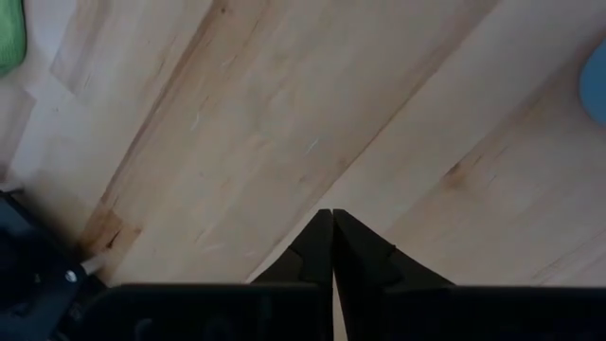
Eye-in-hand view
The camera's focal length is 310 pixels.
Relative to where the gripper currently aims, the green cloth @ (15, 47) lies 0.239 m to the left and 0.067 m up.
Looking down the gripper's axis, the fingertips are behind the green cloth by 0.161 m.
